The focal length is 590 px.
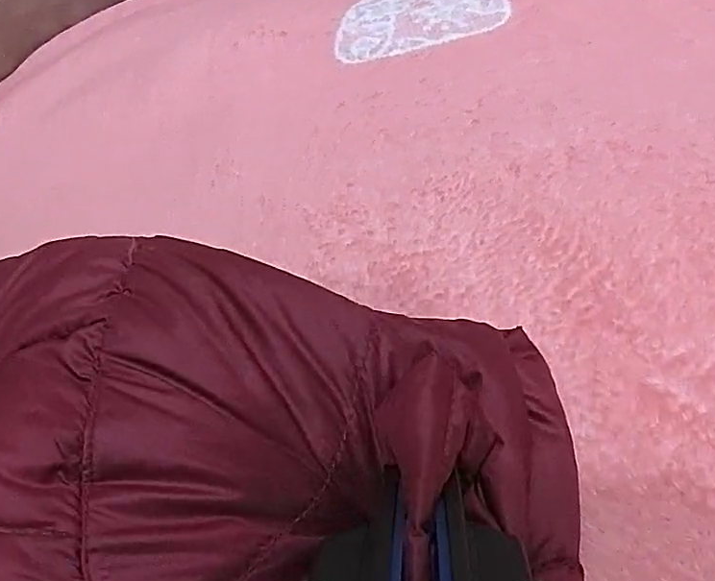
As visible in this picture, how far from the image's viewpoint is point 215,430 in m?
0.11

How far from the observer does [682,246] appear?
0.17m

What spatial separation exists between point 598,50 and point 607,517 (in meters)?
0.22

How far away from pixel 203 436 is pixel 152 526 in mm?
20

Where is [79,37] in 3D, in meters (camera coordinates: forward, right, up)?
(0.486, -0.268, 0.242)

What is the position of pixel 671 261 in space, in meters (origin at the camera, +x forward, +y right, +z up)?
(0.165, 0.096, 0.010)

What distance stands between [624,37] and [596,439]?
0.709 feet

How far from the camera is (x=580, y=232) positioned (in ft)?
0.61

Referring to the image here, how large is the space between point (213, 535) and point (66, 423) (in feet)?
0.13

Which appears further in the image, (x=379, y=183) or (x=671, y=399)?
(x=379, y=183)

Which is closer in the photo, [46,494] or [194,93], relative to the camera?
[46,494]

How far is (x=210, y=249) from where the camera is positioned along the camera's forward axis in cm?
14.5

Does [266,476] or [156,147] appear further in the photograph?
[156,147]

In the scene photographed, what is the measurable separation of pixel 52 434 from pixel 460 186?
0.17 m

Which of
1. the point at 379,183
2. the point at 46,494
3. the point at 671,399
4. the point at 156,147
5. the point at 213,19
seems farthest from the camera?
the point at 213,19

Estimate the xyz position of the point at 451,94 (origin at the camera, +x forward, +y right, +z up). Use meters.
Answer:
(0.265, 0.042, 0.092)

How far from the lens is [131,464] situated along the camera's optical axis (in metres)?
0.10

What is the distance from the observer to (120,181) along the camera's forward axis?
31.9 cm

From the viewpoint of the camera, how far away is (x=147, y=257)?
5.47 inches

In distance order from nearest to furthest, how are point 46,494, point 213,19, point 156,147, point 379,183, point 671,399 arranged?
point 46,494, point 671,399, point 379,183, point 156,147, point 213,19

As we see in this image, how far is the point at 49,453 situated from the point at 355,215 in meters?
0.15

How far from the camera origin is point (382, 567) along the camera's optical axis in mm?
81

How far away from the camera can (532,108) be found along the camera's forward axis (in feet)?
0.79
